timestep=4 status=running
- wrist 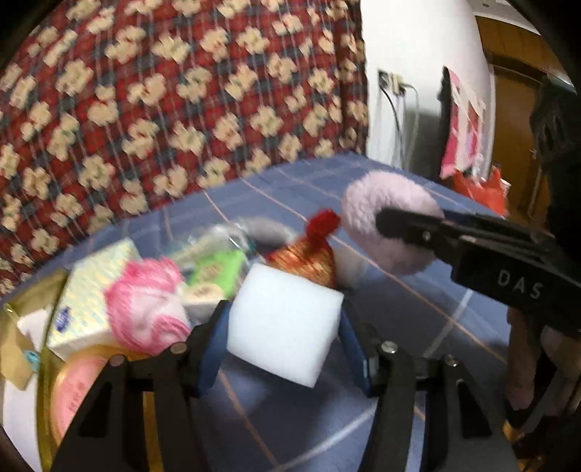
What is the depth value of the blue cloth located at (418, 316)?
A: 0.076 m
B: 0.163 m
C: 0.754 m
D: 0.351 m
B: 0.163 m
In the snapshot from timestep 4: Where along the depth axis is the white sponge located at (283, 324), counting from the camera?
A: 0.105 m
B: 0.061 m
A: 0.105 m
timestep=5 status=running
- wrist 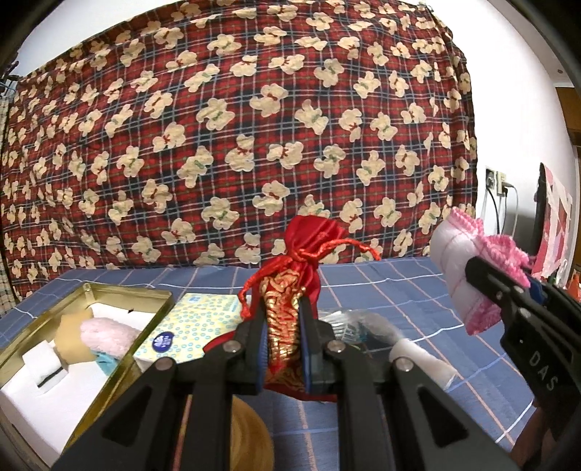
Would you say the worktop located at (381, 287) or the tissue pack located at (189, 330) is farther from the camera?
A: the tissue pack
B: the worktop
B: the worktop
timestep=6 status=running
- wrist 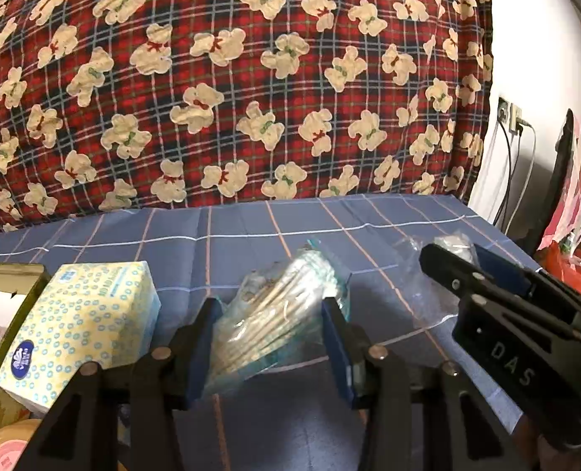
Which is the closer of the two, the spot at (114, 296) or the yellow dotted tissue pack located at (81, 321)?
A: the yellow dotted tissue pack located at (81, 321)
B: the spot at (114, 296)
A: the yellow dotted tissue pack located at (81, 321)
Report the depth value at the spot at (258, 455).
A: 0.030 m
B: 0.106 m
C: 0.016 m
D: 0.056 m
B: 0.106 m
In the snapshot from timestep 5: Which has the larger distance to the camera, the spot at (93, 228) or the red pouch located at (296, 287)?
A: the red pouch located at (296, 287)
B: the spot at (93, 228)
B: the spot at (93, 228)
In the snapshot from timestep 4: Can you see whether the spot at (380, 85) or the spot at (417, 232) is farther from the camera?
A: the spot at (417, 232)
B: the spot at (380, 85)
B: the spot at (380, 85)
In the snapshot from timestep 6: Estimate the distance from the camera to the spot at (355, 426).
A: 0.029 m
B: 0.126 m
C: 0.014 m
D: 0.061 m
B: 0.126 m
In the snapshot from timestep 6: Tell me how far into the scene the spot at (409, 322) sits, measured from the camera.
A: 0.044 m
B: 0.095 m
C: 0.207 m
C: 0.207 m
